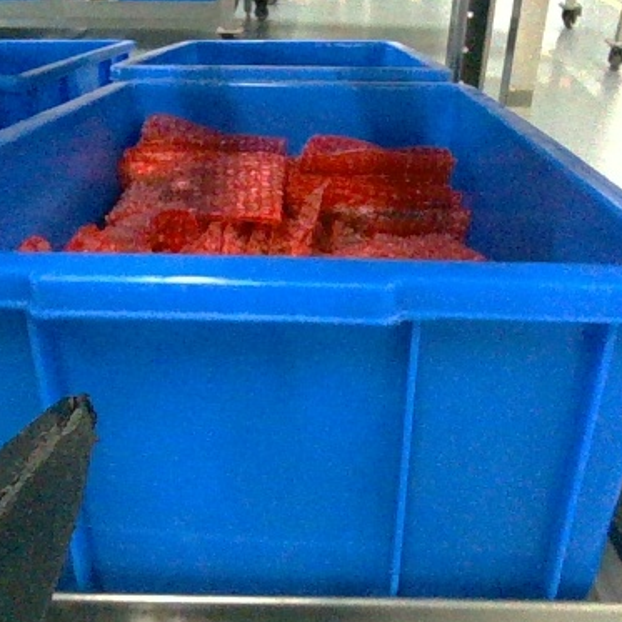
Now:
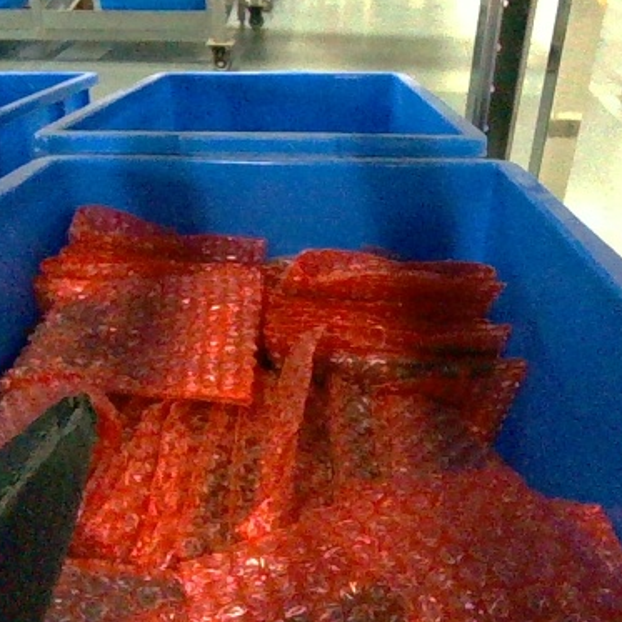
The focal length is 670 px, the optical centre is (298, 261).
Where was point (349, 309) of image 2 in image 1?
[347, 178]
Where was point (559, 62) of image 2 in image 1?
[518, 24]
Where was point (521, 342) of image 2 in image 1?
[473, 203]
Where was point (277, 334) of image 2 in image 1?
[296, 193]
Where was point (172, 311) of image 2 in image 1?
[222, 175]
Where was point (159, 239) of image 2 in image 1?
[207, 137]
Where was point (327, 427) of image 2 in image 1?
[331, 247]
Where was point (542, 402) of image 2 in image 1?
[478, 229]
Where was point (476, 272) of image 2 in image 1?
[437, 153]
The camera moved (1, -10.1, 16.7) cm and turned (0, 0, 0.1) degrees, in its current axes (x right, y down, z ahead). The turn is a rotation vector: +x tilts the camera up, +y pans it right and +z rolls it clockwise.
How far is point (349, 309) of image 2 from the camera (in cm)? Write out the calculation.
Same point in image 1: (347, 178)
Lens distortion: small
With the camera's turn undone = (347, 178) rotated by (0, 0, -0.1) degrees = (347, 178)
Disparity in y = 178 - 309 = -131 px
Pixels from centre = 178 - 261 = -83 px
Depth = (focal length * move down - pixels from centre * move ahead) / disparity = (670 * (-10.1) - (-83) * 16.7) / (-131) = (-6767 - (-1386.1)) / (-131) = -5380.9 / (-131) = 41.1 cm
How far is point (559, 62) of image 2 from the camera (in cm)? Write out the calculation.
Same point in image 1: (518, 24)
Lens distortion: small
With the camera's turn undone = (518, 24) rotated by (0, 0, -0.1) degrees = (518, 24)
Disparity in x = 518 - 559 = -41 px
Pixels from centre = 518 - 298 = 220 px
Depth = (focal length * move right - pixels from centre * move ahead) / disparity = (670 * 1 - 220 * 16.7) / (-41) = (670 - 3674) / (-41) = -3004 / (-41) = 73.3 cm
